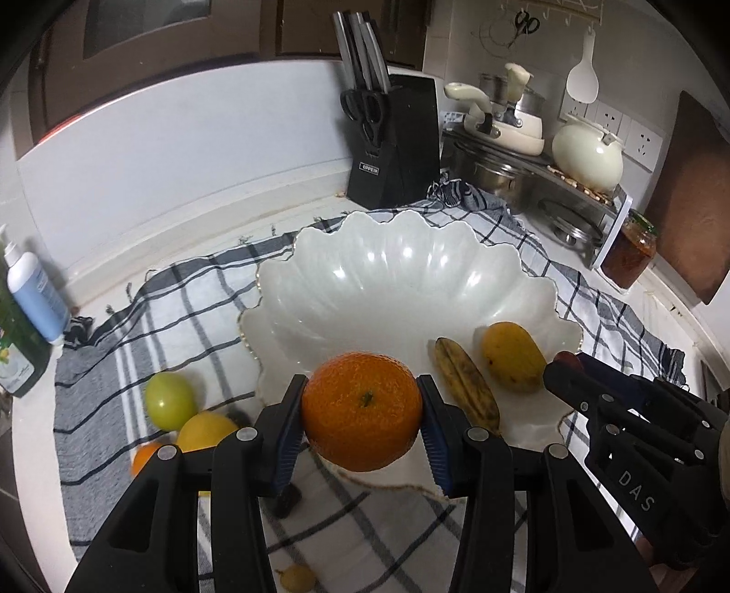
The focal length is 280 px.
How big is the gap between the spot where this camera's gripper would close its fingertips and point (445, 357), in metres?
0.116

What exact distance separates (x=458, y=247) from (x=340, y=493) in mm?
272

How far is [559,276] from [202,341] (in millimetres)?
476

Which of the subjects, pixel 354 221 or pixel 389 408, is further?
pixel 354 221

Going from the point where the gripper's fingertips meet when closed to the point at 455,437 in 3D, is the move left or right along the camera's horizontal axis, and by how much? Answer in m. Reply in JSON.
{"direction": "right", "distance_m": 0.028}

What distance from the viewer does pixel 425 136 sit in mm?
379

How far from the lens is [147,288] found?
0.268 m

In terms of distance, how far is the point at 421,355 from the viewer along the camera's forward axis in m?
0.250

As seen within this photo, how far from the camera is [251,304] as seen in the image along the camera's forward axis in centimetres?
28.5

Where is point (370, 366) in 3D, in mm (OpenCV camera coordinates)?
(3, 20, 96)

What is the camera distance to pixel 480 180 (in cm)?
46.7

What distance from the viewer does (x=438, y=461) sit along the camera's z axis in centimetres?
7.4

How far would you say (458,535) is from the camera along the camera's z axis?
146 millimetres

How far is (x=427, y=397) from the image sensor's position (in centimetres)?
9.6

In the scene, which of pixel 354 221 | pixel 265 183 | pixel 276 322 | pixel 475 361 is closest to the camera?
pixel 276 322

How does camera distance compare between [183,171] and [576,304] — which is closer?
[183,171]

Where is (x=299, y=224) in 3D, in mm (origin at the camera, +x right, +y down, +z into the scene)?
(-93, -129, 402)

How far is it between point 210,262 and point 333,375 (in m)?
0.302

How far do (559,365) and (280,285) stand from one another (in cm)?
21.7

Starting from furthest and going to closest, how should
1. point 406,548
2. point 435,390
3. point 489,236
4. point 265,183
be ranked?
point 489,236 → point 265,183 → point 406,548 → point 435,390

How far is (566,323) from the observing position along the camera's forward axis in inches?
8.27

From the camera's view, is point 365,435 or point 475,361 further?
point 475,361

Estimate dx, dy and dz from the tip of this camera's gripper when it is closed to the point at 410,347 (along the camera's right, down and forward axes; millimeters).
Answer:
(46, 0, 125)

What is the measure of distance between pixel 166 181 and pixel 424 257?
1.166 feet

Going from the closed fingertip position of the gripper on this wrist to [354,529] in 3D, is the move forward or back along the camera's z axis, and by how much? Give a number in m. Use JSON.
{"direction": "forward", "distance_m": 0.020}

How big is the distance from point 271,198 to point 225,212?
0.253 ft

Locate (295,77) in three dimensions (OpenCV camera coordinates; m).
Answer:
(-0.096, -0.340, 0.298)
